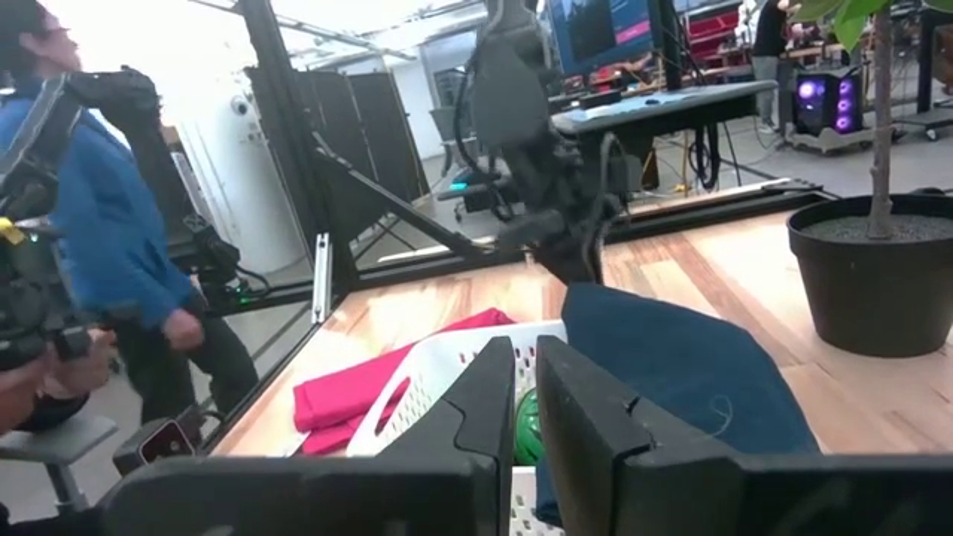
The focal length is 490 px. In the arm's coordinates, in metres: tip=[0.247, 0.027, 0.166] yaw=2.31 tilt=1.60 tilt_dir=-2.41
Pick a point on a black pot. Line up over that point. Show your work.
Black pot: at (879, 283)
Going straight down, the gripper lands: below the picture
Gap right in the picture ≈ 0.260 m
Gap up in the picture ≈ 0.222 m
Picture right, in the arm's axes = (cos(yaw), sin(yaw)) = (cos(2.31), sin(2.31)) = (-0.674, 0.739)
Picture up, in the arm's axes = (-sin(yaw), cos(yaw)) = (-0.739, -0.674)
Move = gap right × picture right + gap up × picture up = 0.260 × (-0.674, 0.739) + 0.222 × (-0.739, -0.674) = (-0.339, 0.043) m
New position = tip + move = (0.247, 0.027) + (-0.339, 0.043) = (-0.092, 0.070) m
Length of the move = √((-0.339)² + 0.043²) = 0.342 m
Already lined up (within 0.02 m)? 0.342 ≥ 0.02, so no
